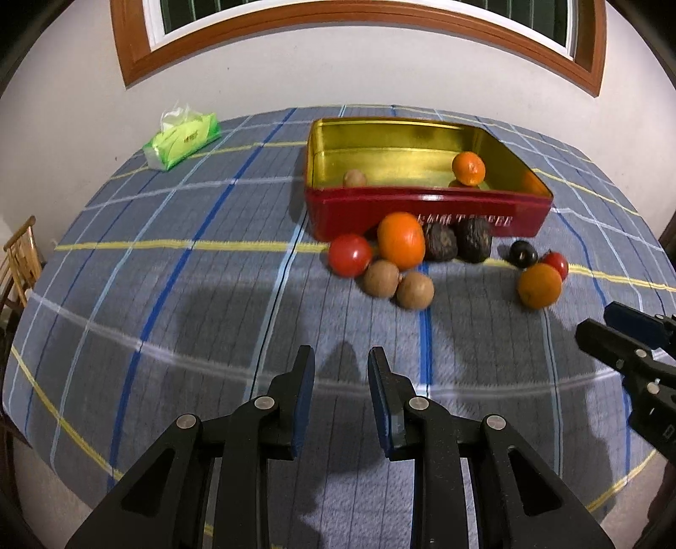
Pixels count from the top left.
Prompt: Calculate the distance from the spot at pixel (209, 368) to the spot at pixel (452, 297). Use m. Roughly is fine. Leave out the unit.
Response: 0.18

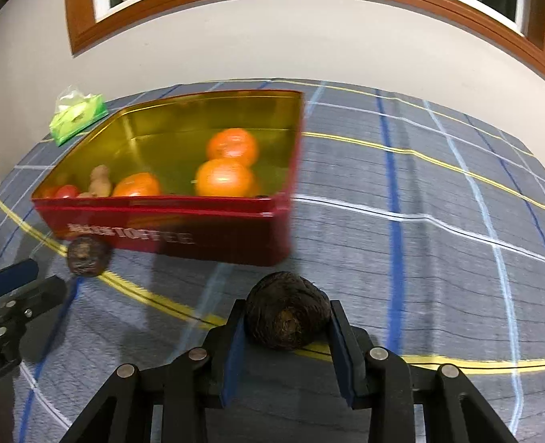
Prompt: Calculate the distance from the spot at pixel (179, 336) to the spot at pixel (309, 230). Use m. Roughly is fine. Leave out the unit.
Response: 0.11

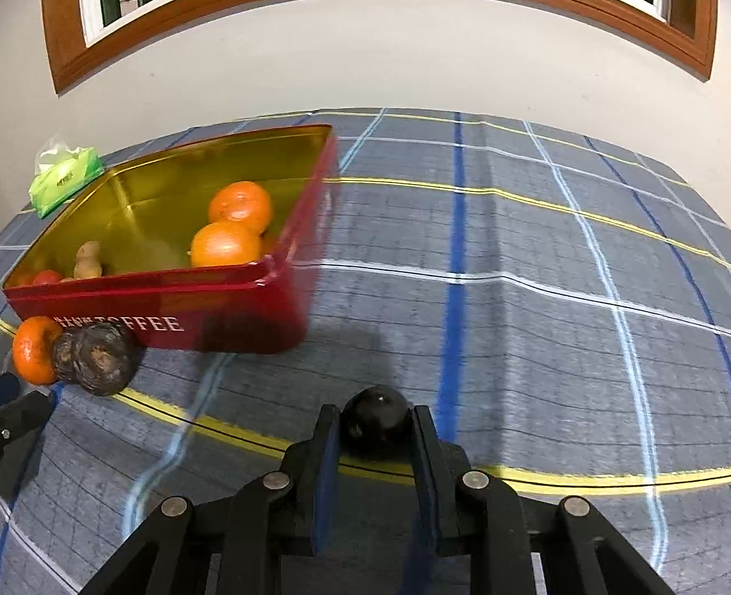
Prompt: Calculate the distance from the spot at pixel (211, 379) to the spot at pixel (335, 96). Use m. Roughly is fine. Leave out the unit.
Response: 0.58

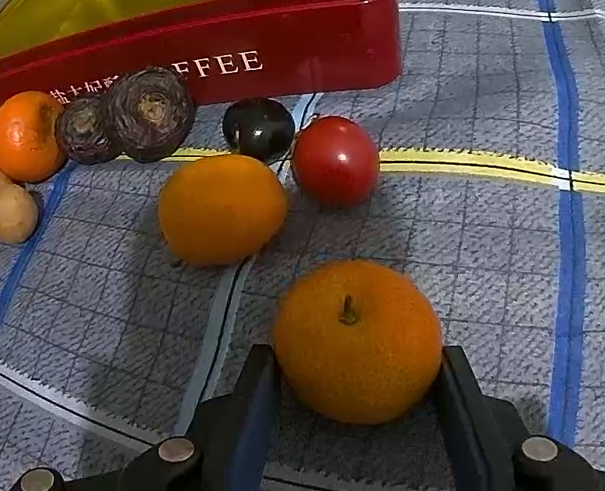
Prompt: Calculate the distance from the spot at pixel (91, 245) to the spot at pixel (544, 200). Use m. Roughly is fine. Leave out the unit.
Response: 0.17

